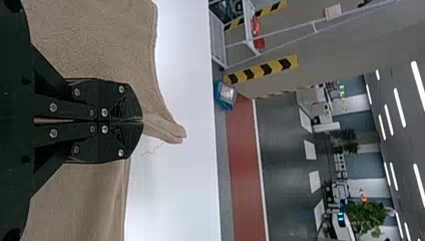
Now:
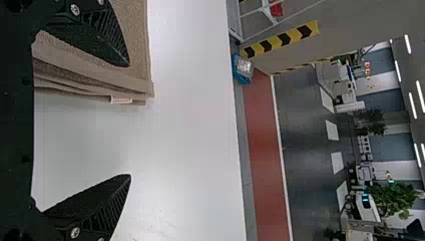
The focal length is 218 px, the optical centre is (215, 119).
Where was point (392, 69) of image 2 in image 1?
[364, 92]
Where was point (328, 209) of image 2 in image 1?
[305, 229]
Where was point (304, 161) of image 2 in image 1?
[283, 182]
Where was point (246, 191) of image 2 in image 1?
[226, 216]
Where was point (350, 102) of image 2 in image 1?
[326, 123]
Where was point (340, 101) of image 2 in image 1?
[317, 122]
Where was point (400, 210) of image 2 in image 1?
[372, 228]
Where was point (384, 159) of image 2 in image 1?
[358, 176]
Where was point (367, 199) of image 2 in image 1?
[342, 218]
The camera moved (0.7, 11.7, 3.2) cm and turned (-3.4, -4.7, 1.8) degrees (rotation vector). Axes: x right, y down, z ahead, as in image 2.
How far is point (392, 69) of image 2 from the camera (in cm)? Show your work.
Same point in image 1: (364, 92)
Lens distortion: small
With the camera's turn undone = (364, 92) rotated by (3.4, 4.7, -1.8) degrees = (392, 71)
Shift in y = 71 − 69 = 2 px, too small to triangulate
Estimated depth ≈ 1026.4 cm
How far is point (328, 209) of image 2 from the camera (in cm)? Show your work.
Same point in image 1: (305, 229)
Lens distortion: small
With the camera's turn undone = (305, 229) rotated by (3.4, 4.7, -1.8) degrees = (327, 214)
Shift in y = 214 − 209 = 5 px, too small to triangulate
Estimated depth ≈ 463.7 cm
